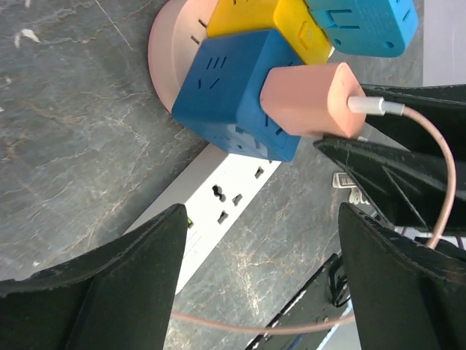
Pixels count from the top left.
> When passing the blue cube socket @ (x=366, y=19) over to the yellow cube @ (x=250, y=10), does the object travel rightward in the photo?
no
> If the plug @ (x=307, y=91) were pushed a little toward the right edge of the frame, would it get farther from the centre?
yes
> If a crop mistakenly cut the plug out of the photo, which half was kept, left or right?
left
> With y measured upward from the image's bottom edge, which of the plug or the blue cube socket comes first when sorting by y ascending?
the plug
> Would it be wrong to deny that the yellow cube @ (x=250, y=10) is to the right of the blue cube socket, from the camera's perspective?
no
